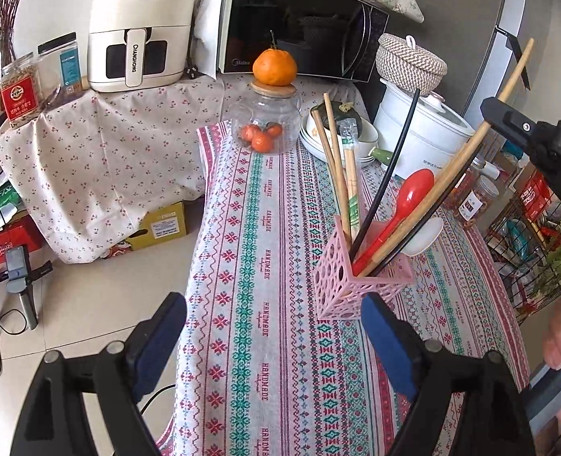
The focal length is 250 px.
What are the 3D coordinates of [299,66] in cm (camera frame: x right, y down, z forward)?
(4.8, -38.1, 49.7)

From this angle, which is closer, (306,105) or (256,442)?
(256,442)

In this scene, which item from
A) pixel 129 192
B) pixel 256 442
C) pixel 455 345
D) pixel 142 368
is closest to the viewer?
pixel 142 368

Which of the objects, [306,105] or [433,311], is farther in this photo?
[306,105]

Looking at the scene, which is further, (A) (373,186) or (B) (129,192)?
(B) (129,192)

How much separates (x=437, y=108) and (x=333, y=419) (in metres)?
0.572

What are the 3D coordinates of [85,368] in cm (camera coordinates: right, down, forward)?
(-6.5, 4.8, 5.4)

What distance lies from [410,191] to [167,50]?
0.502 meters

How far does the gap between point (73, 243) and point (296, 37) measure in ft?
2.312

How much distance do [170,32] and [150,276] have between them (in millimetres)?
574

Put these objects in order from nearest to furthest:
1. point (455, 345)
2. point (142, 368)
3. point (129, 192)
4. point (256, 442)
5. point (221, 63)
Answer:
1. point (142, 368)
2. point (256, 442)
3. point (455, 345)
4. point (221, 63)
5. point (129, 192)

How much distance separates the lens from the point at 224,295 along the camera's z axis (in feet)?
0.872

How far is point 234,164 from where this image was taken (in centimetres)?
41.3

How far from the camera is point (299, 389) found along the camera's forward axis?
0.211m

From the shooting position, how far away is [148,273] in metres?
0.573

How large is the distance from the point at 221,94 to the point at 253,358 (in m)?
0.518

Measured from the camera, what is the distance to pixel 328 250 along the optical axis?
25.7cm

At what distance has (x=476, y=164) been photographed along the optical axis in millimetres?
379

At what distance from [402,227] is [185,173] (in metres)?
0.555

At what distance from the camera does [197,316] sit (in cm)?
24.1

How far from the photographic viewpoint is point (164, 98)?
433 millimetres

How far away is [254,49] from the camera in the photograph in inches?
16.06

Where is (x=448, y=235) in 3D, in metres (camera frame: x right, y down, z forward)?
(0.339, 0.014, 0.418)
